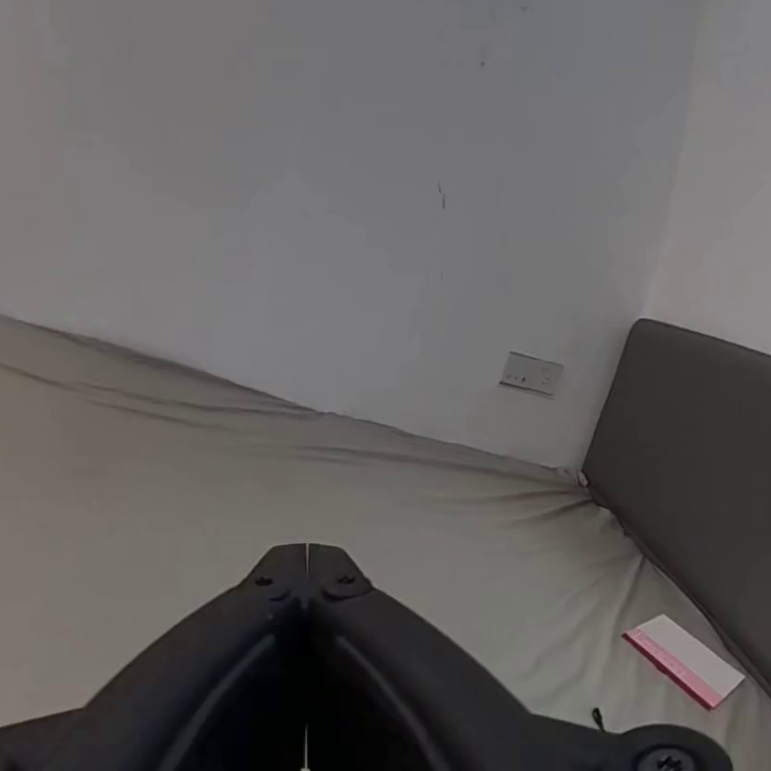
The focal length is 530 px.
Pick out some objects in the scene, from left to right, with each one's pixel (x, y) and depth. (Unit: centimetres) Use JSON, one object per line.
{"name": "white wall socket", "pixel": [522, 372], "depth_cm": 140.1}
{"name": "pink and white box", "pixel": [707, 678], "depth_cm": 55.2}

